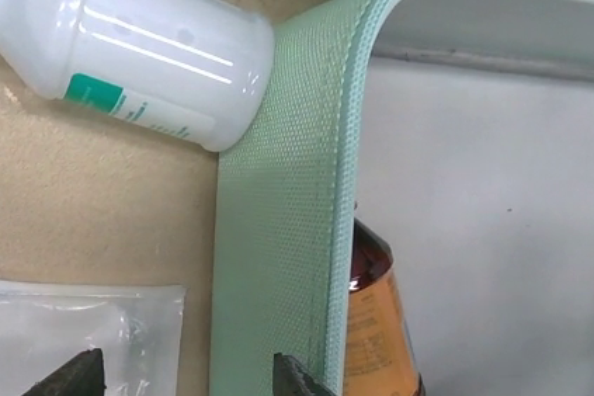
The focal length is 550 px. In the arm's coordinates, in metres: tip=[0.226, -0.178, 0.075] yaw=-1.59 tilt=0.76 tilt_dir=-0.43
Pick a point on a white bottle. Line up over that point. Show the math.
White bottle: at (100, 31)
Spot straight below the gripper: (138, 319)
Offset right in the picture ≈ -0.018 m
Offset up in the picture ≈ 0.088 m
Picture right, in the arm's axes = (cos(yaw), sin(yaw)) = (cos(-1.59), sin(-1.59)) = (-0.019, -1.000)
Picture up, in the arm's axes = (-sin(yaw), cos(yaw)) = (1.000, -0.019)
Move = offset right · picture right + offset up · picture up = -0.018 · (-0.019, -1.000) + 0.088 · (1.000, -0.019) = (0.088, 0.016) m
New position = tip + move = (0.226, -0.178) + (0.088, 0.016) = (0.314, -0.162) m
Length of the move = √(0.088² + 0.016²) = 0.089 m
Lined up to begin with (within 0.02 m)? 0.089 ≥ 0.02, so no
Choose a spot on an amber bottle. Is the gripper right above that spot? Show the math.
Amber bottle: at (384, 385)
Spot straight below the gripper: (138, 319)
Offset right in the picture ≈ 0.076 m
Offset up in the picture ≈ -0.021 m
Picture right, in the arm's axes = (cos(yaw), sin(yaw)) = (cos(-1.59), sin(-1.59)) = (-0.019, -1.000)
Picture up, in the arm's axes = (-sin(yaw), cos(yaw)) = (1.000, -0.019)
Move = offset right · picture right + offset up · picture up = 0.076 · (-0.019, -1.000) + (-0.021) · (1.000, -0.019) = (-0.022, -0.076) m
New position = tip + move = (0.226, -0.178) + (-0.022, -0.076) = (0.204, -0.254) m
Length of the move = √((-0.022)² + (-0.076)²) = 0.079 m
Lined up (within 0.02 m)? 0.079 ≥ 0.02, so no
